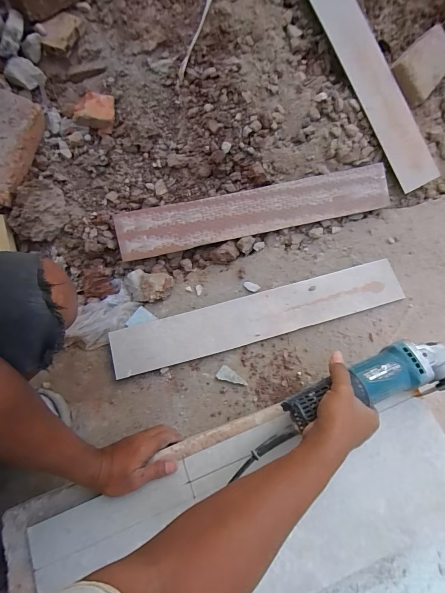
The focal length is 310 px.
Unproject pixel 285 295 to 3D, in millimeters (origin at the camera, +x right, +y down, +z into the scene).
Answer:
(129, -1, 647)

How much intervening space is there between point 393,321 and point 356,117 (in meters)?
0.467

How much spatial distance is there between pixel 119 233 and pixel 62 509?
1.575 ft

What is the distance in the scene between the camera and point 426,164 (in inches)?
28.68

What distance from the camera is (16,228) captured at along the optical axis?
58.9 centimetres

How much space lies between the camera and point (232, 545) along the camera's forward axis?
0.270 meters

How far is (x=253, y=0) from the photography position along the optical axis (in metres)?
0.692

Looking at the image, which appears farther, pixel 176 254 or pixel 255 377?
pixel 176 254

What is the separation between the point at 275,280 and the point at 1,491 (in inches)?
25.21

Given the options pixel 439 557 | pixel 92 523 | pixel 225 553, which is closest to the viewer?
pixel 225 553

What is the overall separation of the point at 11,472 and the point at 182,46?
89.6 centimetres

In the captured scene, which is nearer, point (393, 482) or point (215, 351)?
point (393, 482)

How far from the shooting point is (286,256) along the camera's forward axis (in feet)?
2.287

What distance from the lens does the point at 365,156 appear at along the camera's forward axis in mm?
725

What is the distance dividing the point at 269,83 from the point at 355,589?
3.175 feet

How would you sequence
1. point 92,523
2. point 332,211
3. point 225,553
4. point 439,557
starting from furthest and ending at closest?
1. point 332,211
2. point 439,557
3. point 92,523
4. point 225,553

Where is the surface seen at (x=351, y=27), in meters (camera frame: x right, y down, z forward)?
(0.298, -0.624, 0.728)

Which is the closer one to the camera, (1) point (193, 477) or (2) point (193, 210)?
(1) point (193, 477)

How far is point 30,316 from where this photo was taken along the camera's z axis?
328 millimetres

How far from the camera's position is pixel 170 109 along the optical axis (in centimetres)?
67.1

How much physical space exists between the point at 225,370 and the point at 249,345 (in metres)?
0.069

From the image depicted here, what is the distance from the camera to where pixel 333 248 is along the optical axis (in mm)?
699

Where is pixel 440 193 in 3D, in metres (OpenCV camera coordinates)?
(0.524, -0.247, 0.754)
